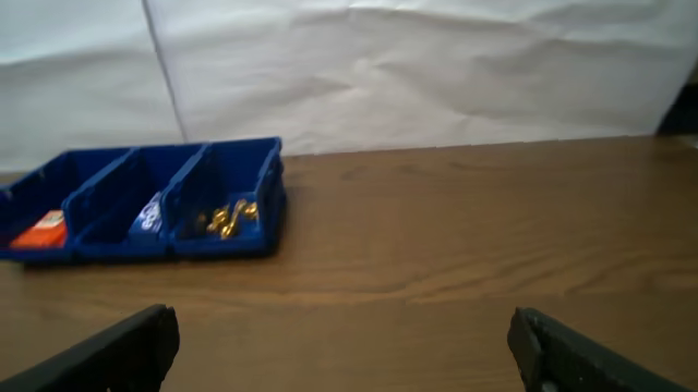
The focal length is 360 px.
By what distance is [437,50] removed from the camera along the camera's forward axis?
518 mm

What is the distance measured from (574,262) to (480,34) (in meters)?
0.341

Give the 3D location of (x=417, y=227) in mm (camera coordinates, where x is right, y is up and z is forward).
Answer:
(83, -33, 422)

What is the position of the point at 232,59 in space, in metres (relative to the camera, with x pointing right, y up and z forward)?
(-0.167, 0.205, 0.521)

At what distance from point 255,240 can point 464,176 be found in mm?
316

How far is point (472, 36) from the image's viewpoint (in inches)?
20.10

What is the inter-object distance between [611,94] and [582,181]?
0.612ft

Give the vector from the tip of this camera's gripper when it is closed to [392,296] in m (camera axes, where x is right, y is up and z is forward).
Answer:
(0.041, -0.059, 0.229)

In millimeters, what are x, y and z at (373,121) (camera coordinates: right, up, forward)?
(42, 124, 569)

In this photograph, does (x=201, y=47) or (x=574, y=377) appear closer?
(x=574, y=377)

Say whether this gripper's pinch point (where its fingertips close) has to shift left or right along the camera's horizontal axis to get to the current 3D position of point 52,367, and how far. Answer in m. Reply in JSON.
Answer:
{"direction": "left", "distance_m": 0.052}

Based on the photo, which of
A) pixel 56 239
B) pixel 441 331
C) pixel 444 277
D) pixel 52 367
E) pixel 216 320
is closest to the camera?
pixel 52 367

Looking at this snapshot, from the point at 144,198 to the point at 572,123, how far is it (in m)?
0.665

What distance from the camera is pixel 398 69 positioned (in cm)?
52.8

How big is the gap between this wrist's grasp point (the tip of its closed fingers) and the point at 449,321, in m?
0.230

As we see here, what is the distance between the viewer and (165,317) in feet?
0.300

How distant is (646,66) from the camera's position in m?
0.543

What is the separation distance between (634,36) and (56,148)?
936mm

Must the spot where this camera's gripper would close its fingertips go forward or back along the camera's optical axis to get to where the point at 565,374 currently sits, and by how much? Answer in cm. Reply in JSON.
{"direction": "back", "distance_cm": 2.2}

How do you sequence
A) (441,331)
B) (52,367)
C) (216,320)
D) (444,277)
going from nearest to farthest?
1. (52,367)
2. (441,331)
3. (216,320)
4. (444,277)

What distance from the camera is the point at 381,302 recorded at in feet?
1.063

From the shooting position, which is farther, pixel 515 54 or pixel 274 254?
pixel 515 54

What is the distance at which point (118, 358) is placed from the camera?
0.073 metres

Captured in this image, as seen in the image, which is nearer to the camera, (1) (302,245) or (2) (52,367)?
(2) (52,367)

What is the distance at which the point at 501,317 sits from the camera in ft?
0.985

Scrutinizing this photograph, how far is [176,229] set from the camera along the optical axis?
0.359 metres

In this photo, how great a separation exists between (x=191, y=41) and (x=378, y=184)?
0.339m
